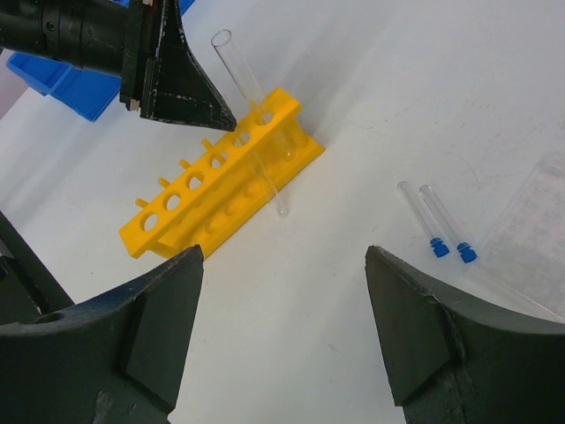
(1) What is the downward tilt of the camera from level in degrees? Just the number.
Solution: 59
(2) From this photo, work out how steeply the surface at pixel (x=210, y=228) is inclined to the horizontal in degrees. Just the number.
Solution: 13
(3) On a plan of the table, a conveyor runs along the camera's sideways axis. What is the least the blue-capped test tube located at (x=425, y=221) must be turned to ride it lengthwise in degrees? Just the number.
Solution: 73
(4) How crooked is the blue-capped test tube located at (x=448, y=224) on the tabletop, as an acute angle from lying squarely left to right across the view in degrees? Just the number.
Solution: 71
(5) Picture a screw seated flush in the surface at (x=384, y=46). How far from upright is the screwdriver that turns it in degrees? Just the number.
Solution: 0
